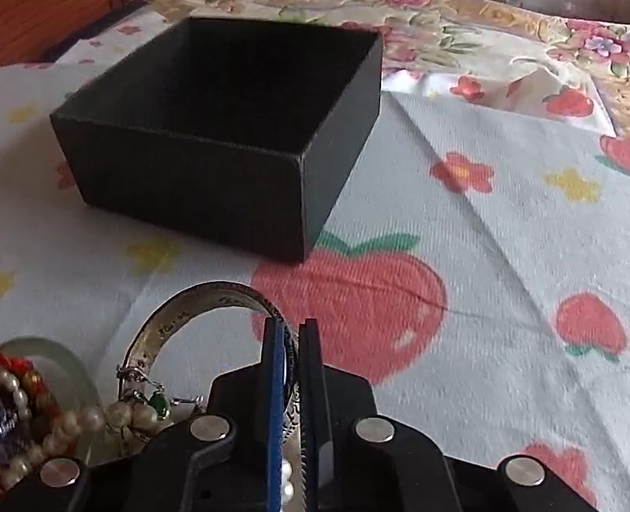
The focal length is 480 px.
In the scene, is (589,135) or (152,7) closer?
(589,135)

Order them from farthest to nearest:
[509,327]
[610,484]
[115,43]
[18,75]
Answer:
[115,43] > [18,75] > [509,327] > [610,484]

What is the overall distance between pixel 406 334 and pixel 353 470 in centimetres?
10.8

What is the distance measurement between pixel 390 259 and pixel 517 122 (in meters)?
0.15

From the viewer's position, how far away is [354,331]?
7.12 inches

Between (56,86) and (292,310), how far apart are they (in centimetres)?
29.5

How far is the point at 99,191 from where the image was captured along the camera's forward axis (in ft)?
0.71

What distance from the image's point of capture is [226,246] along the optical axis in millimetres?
211

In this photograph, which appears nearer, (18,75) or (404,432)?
(404,432)

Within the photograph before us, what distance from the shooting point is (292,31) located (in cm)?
25.1

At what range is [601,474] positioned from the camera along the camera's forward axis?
0.13 metres

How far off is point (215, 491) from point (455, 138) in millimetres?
243

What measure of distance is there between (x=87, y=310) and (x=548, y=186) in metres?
0.24

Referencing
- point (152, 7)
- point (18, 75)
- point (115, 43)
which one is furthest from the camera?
point (152, 7)

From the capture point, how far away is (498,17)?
108.8 centimetres

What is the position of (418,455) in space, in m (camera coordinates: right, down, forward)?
(0.017, 0.033, 0.073)

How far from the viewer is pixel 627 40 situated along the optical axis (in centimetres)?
98.0

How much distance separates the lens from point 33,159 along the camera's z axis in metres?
0.26

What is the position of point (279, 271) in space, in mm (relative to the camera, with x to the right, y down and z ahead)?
(-15, 7, 202)

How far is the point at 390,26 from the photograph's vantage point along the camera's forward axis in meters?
1.07

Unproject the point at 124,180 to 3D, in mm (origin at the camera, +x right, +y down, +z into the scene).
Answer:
(-86, -33, 203)

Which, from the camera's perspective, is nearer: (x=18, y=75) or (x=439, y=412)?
(x=439, y=412)

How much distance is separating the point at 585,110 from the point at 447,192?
51.9 centimetres
